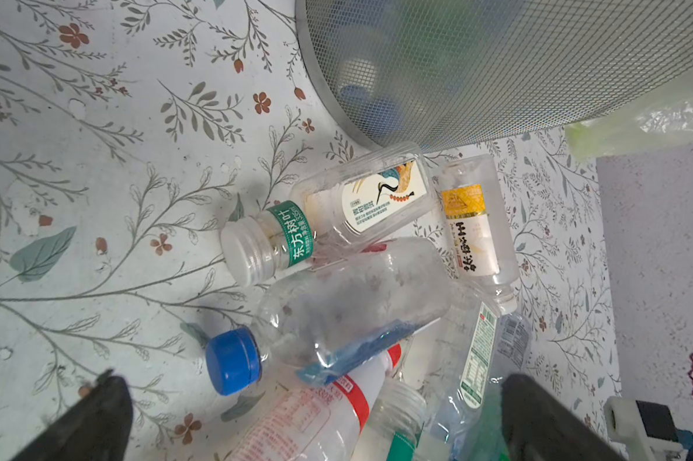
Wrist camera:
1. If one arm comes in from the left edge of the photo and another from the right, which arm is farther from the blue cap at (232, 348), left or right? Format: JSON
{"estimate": "right"}
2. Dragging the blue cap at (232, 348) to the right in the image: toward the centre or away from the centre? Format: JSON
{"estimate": "toward the centre"}
